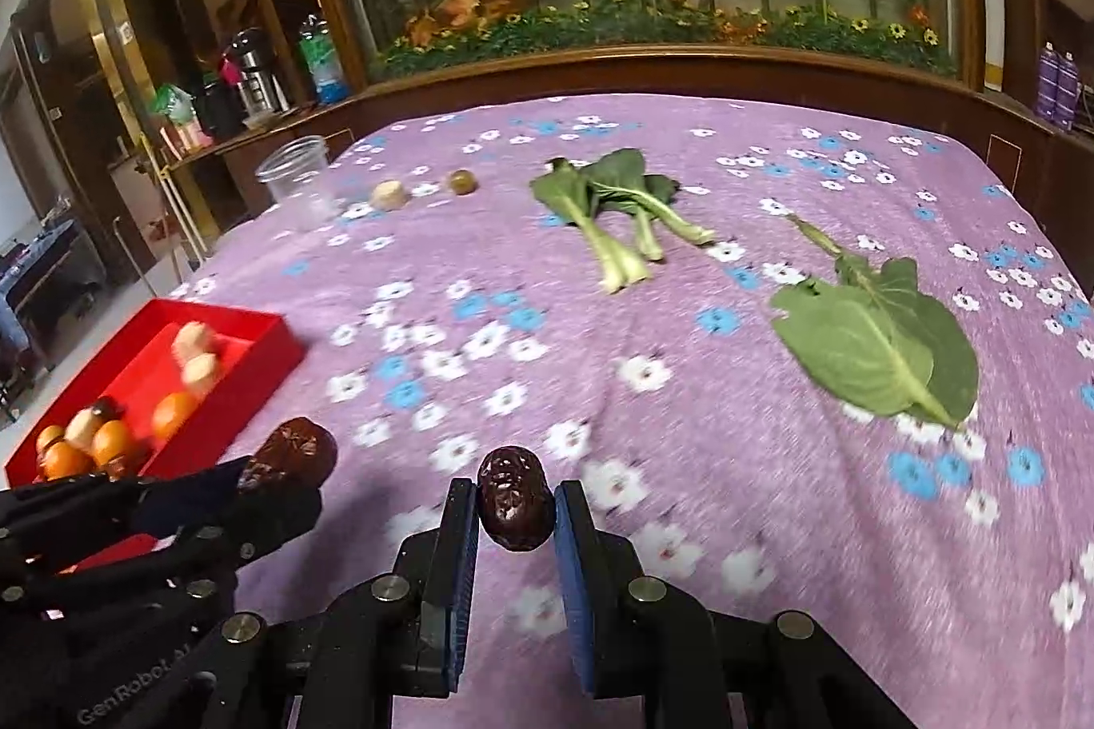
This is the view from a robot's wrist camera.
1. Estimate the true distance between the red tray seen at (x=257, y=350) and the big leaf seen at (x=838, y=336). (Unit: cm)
32.5 cm
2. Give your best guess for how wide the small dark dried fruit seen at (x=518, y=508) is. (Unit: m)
0.018 m
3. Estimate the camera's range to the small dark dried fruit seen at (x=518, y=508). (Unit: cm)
11.3 cm
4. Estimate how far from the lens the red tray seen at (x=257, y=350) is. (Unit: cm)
27.2 cm
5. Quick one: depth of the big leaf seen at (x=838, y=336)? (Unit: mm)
205 mm
